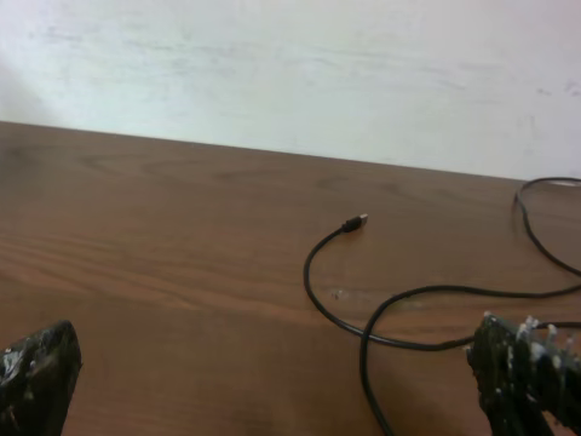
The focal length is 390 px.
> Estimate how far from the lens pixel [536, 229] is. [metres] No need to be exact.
I'd estimate 0.49 m.
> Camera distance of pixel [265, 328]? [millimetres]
Roughly 314 mm.
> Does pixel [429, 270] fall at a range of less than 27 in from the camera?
yes
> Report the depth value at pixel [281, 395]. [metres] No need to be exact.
It's roughly 0.27 m from the lens.
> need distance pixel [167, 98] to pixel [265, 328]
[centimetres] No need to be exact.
Best guess: 42 cm.
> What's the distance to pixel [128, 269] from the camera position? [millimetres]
356 mm from the camera.
